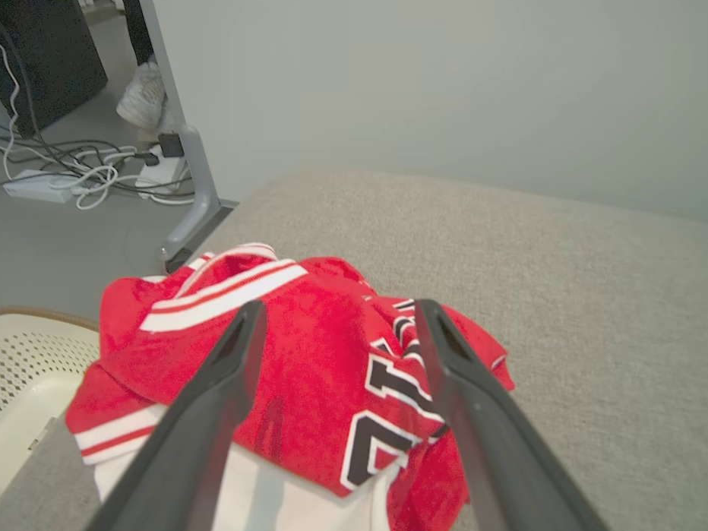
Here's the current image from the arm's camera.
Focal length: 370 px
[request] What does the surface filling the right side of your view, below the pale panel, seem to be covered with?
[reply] Grey woven fabric
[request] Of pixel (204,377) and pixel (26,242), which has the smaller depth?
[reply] pixel (204,377)
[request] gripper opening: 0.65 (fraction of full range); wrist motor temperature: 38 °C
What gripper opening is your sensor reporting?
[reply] 0.65 of full range
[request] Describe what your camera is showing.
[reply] A crumpled red and white garment with black lettering lies on a grey fabric surface between your two gripper fingers, with a pale basket at the left edge, a light panel behind, and tangled cables and power strips on the floor at the upper left.
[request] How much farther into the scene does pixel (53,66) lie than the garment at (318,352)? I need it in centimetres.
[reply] 114.0 centimetres
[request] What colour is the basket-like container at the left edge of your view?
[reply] It is cream or off-white.
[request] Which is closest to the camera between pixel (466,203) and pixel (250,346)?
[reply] pixel (250,346)
